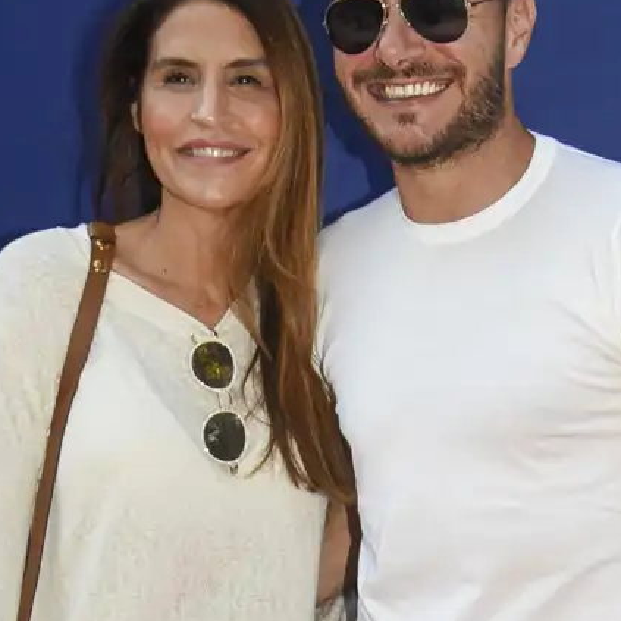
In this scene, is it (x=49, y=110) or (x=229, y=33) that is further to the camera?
(x=49, y=110)

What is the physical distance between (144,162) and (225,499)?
0.58m

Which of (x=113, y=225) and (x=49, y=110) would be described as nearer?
(x=113, y=225)

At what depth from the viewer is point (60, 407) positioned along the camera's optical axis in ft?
5.02

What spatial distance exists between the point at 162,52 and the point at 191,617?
77cm

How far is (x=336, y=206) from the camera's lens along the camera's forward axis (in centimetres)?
219

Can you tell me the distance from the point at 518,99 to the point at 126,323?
800 mm

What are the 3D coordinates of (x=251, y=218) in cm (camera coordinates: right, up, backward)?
(-8, 13, -182)

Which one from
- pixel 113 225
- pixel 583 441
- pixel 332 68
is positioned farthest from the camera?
pixel 332 68

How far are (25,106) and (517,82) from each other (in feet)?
2.80

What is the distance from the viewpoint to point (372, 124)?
5.31 feet

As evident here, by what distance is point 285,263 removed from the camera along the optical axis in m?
1.76

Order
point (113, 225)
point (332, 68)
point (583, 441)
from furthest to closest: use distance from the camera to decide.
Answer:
point (332, 68) → point (113, 225) → point (583, 441)

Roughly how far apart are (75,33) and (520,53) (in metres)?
0.88

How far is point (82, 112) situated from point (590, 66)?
877 millimetres

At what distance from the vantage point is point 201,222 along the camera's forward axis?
179cm

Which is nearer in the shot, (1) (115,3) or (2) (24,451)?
(2) (24,451)

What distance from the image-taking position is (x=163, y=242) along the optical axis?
69.5 inches

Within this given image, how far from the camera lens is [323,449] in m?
1.68

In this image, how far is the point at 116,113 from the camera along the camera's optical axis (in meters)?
1.87

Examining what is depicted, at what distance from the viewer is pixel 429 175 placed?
1.59 metres

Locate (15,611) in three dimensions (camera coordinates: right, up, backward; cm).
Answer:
(-35, -36, -151)

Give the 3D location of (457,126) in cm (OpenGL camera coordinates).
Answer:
(18, 23, -156)
